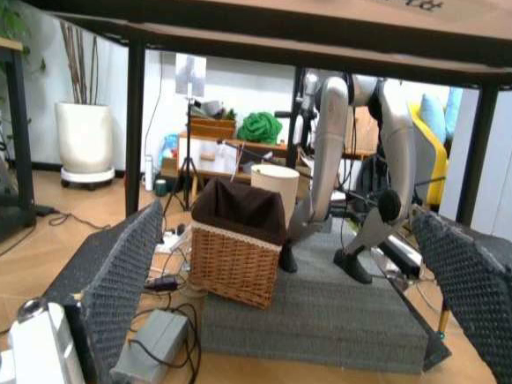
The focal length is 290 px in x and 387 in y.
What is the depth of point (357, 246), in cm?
123.1
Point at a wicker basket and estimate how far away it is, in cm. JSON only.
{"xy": [233, 265], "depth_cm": 96.1}
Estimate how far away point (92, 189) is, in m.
2.234
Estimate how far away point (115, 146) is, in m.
2.551
